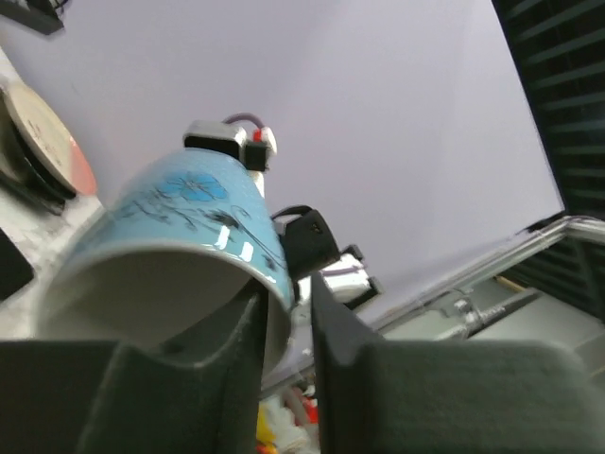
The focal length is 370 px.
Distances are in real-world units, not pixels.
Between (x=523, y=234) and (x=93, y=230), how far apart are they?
3.101 ft

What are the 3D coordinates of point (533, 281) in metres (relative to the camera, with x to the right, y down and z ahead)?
(2.025, 0.440, 3.247)

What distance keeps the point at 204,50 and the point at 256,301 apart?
2.607 ft

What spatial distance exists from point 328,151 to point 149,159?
38.7 centimetres

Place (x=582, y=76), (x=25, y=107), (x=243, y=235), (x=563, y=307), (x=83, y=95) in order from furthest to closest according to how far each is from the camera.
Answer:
(x=563, y=307)
(x=582, y=76)
(x=83, y=95)
(x=25, y=107)
(x=243, y=235)

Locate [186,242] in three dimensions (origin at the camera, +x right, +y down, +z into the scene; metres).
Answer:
(-0.034, 0.003, 0.106)

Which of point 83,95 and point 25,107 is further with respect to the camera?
point 83,95

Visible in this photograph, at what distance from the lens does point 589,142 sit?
7.283ft

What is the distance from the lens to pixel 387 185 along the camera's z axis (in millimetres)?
828

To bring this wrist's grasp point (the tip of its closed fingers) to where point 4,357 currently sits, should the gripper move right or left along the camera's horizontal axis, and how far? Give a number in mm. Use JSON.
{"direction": "left", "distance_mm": 22}

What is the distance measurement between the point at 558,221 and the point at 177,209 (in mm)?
969

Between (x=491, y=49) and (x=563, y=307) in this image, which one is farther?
(x=563, y=307)

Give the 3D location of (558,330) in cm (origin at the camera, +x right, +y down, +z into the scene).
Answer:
(198.1, 77.3, 286.3)

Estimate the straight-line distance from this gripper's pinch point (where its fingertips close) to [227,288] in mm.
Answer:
36

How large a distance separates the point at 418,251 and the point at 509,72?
433mm

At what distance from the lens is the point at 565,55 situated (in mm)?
2068

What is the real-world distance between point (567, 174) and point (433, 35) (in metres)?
2.317

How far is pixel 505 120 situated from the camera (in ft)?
2.650

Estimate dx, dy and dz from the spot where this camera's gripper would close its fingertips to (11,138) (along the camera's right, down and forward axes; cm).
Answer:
(-41.4, -15.2, 37.6)

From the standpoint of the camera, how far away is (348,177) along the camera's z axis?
82.2cm

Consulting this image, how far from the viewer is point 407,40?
0.766 meters

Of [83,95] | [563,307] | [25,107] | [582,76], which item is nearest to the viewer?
[25,107]

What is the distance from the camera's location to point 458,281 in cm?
85.7

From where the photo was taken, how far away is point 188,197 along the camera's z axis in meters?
0.127

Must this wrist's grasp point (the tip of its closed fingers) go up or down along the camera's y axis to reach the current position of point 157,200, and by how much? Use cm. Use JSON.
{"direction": "up", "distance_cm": 2.9}

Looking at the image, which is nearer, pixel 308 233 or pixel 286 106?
pixel 308 233

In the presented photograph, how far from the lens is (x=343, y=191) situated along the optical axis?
828 millimetres
